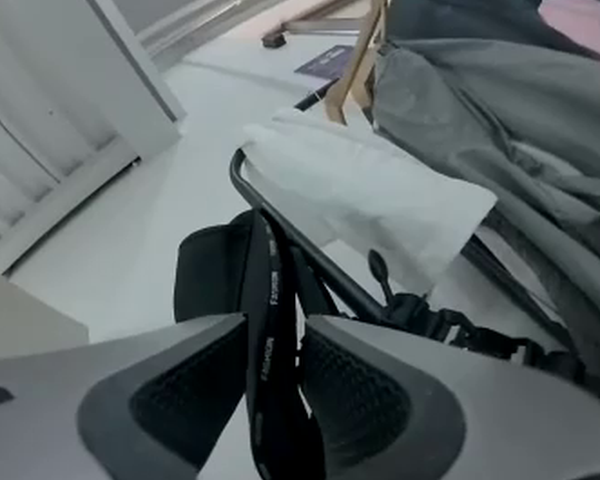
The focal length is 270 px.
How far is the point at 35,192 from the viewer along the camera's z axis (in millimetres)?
1137

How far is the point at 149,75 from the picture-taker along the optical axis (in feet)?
3.651

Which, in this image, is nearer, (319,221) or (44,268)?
(319,221)

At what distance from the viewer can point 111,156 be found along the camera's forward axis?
114.6 centimetres

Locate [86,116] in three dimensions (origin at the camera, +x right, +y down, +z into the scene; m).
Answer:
(-1.117, -0.606, 1.084)

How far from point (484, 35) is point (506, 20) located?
1.52 inches

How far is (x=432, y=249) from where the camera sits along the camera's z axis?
0.780ft

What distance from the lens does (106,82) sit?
863 mm

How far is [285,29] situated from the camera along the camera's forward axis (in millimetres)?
2930

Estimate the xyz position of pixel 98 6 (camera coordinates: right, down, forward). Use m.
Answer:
(-0.910, -1.028, 0.762)

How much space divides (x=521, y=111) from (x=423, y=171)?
0.402ft

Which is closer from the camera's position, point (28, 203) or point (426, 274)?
point (426, 274)

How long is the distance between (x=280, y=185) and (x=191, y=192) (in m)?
0.611

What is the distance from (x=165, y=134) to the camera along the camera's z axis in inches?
45.69

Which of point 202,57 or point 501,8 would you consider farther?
point 202,57

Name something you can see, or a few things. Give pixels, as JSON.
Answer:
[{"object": "cap", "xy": [265, 330]}]

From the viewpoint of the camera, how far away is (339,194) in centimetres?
31.1

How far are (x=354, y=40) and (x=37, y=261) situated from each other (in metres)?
1.967
